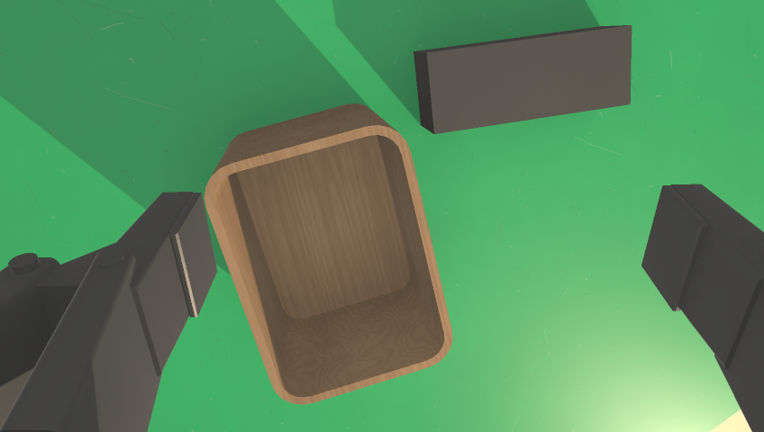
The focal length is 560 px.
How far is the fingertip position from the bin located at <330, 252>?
Something like 14.4 cm.
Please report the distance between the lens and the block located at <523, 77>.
Its depth is about 23.6 cm.
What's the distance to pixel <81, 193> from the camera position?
The depth is 24.6 cm.
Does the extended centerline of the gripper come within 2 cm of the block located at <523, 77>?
no
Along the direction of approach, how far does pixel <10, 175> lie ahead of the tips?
About 10.4 cm along the axis.
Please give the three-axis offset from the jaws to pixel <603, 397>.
11.8 cm to the right, 18.8 cm down and 11.7 cm forward.
